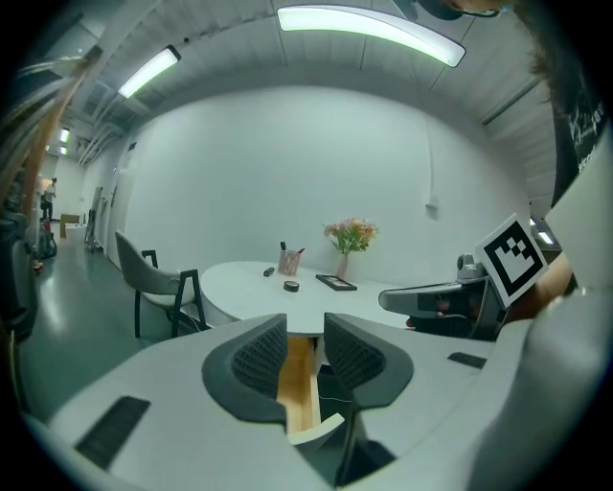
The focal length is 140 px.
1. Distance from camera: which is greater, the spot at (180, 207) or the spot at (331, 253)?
the spot at (180, 207)
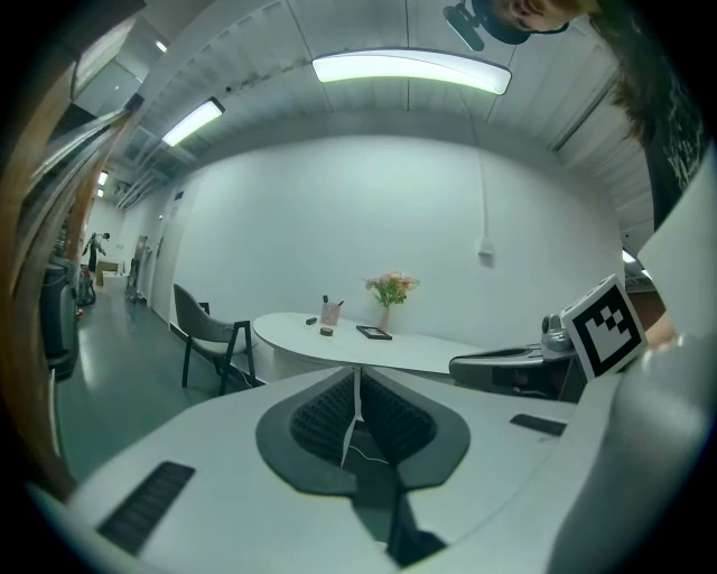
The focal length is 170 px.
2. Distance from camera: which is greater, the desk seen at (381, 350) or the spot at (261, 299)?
the spot at (261, 299)
